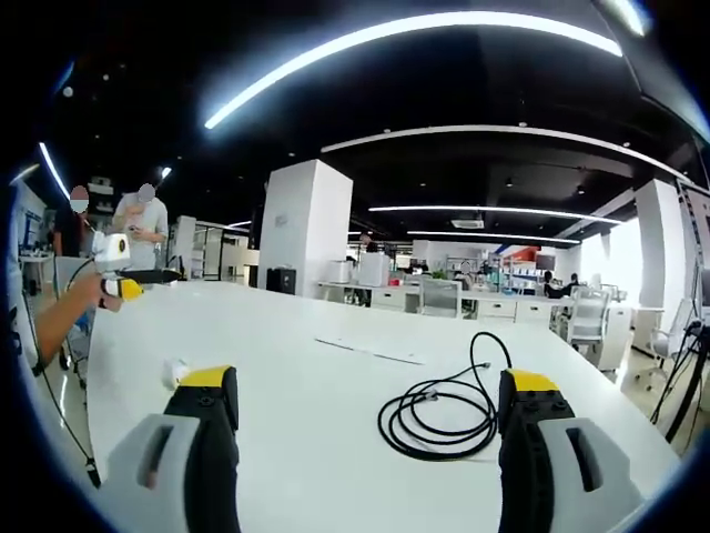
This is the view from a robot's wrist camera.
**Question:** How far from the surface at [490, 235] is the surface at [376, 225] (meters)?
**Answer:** 2.81 metres.

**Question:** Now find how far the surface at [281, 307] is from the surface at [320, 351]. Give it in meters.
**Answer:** 0.58 metres.

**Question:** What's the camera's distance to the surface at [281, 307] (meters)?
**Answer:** 1.02 metres.

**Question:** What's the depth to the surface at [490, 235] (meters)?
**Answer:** 5.12 metres.

